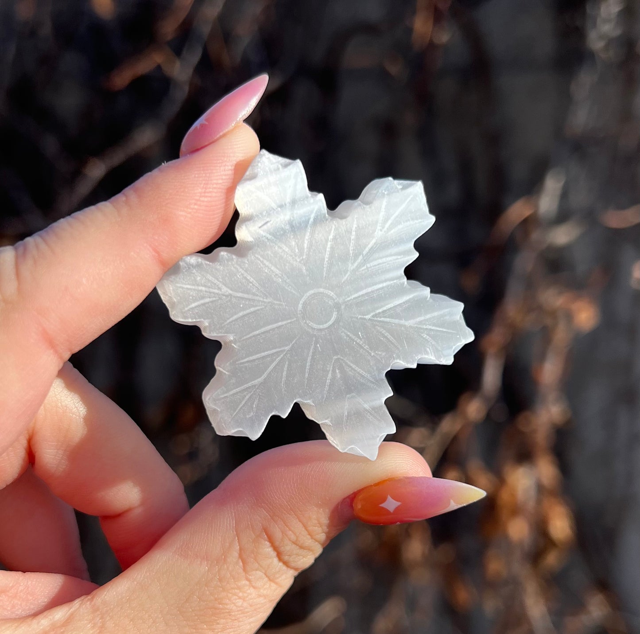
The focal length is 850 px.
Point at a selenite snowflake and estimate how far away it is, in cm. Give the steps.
Pixel: (313, 307)
Opposite edges: (254, 437), (370, 184)
Size in the image = sqrt((370 - 254)**2 + (437 - 184)**2) = 278 px
Physical size ~ 5.0 cm
Depth = focal length * physical size / size in the image = 850 * 5.0 / 278 = 15.3 cm
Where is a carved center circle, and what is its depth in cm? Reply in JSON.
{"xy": [319, 309], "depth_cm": 15.2}
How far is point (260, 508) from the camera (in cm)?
15.7
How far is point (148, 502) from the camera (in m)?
0.181
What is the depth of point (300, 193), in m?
0.152
